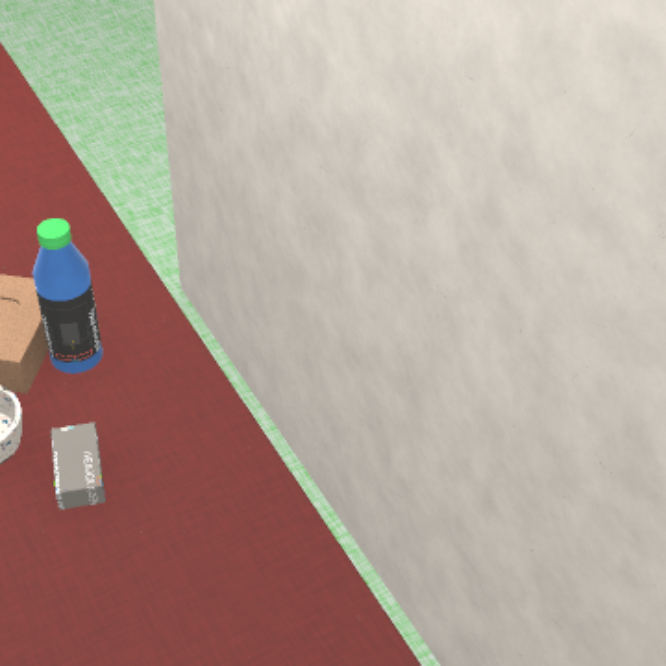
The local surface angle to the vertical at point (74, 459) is 90 deg.
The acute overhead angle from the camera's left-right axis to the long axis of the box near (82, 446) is 76 deg.
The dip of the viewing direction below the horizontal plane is 44 deg.
